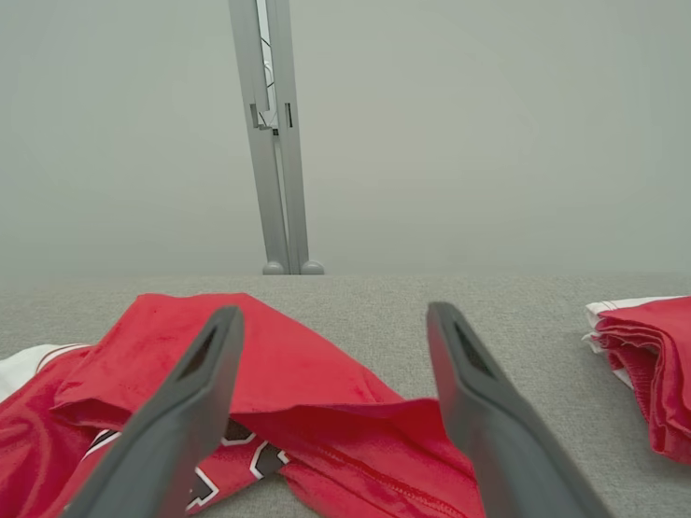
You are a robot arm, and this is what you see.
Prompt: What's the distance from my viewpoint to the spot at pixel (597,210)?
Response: Around 72.2cm.

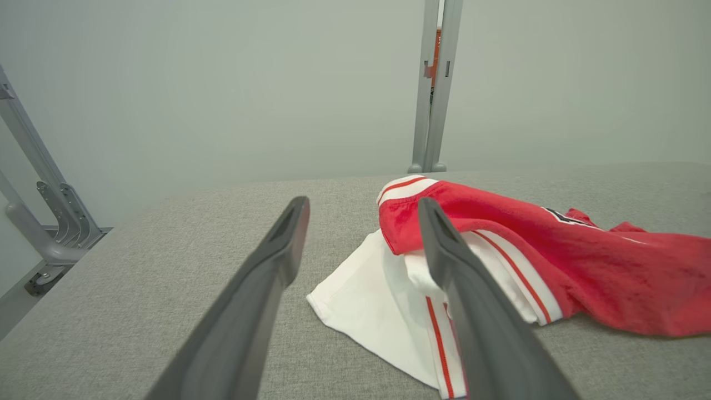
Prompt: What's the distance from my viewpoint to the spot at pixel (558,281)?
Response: Around 20.0cm.

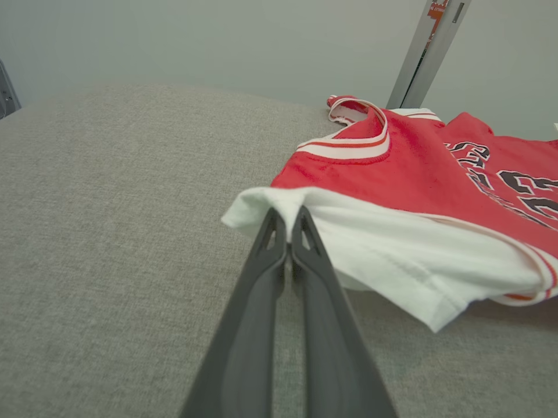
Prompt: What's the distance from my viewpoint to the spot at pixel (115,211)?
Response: Around 18.7cm.

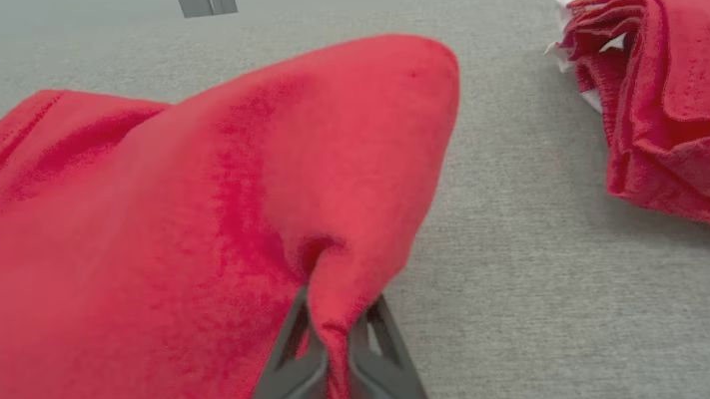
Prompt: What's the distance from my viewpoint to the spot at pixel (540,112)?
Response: Around 24.3cm.

